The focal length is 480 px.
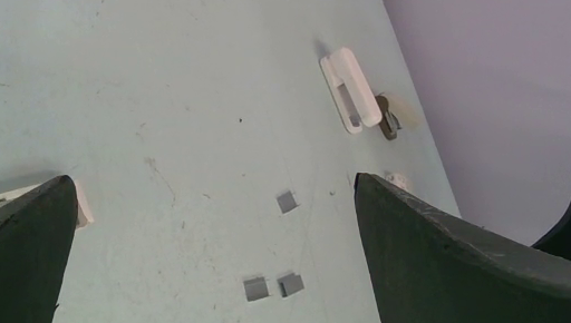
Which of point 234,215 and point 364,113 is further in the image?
point 364,113

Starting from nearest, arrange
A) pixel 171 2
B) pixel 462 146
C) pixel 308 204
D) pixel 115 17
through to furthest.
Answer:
pixel 115 17
pixel 171 2
pixel 308 204
pixel 462 146

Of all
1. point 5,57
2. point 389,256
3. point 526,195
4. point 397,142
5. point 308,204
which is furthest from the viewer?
point 526,195

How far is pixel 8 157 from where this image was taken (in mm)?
262

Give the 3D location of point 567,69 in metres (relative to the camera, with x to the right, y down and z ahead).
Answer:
(0.425, -0.143, 0.784)

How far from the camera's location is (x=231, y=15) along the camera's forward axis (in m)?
0.499

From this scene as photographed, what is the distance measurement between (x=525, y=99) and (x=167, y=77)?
0.639 metres

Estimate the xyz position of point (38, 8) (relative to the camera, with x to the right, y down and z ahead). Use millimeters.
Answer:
(-174, -108, 311)

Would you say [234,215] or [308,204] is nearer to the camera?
[234,215]

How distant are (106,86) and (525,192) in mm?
698

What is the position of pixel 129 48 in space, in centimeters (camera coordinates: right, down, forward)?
(-12.5, -9.1, 36.8)

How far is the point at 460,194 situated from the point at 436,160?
87 millimetres

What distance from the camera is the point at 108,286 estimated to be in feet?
0.947

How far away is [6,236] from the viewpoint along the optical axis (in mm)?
95

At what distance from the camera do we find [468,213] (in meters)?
0.854

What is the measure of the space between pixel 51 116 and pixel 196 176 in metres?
0.125

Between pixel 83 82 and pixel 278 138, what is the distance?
0.215 m

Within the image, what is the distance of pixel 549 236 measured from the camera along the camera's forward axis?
598mm

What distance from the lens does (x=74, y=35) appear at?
0.328 metres

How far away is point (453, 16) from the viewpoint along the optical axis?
2.900ft

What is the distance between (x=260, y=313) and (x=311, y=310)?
0.219ft

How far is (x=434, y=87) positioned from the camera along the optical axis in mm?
898

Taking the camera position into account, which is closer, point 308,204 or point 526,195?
point 308,204
